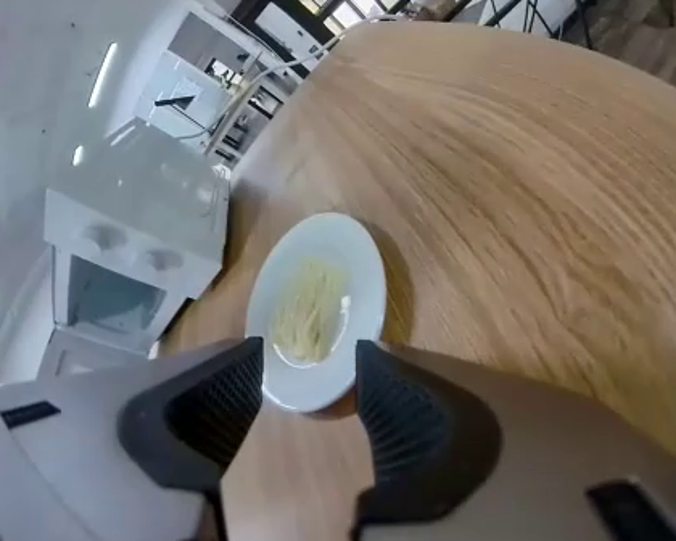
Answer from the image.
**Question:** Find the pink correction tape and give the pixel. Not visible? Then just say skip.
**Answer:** skip

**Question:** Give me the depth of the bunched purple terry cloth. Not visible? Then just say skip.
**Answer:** skip

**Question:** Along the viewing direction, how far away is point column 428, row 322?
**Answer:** 13.1cm

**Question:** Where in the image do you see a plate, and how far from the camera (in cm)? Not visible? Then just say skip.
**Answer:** column 316, row 311, 18.1cm

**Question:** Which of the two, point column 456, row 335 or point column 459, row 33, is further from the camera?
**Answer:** point column 459, row 33

